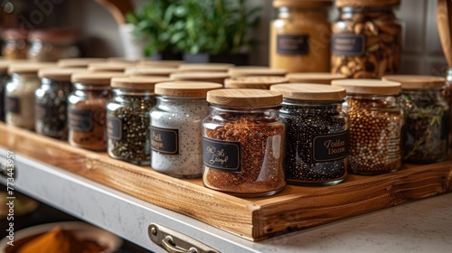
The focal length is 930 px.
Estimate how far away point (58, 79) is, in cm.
105.0
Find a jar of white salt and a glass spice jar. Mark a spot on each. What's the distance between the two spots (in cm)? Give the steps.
Jar of white salt: at (179, 127), depth: about 83.4 cm
Glass spice jar: at (244, 143), depth: about 76.5 cm
Gap in the image plane: about 5.8 cm
Depth gap = 83.4 - 76.5 = 6.9 cm
Distance = sqrt(gap in the image plane^2 + depth gap^2) = sqrt(5.8^2 + 6.9^2) = 9.0 cm
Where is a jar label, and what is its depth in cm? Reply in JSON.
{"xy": [221, 154], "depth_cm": 77.3}
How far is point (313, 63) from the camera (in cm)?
102.6
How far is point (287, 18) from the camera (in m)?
1.022
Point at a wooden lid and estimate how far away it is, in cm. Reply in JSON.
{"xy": [244, 98], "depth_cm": 76.9}
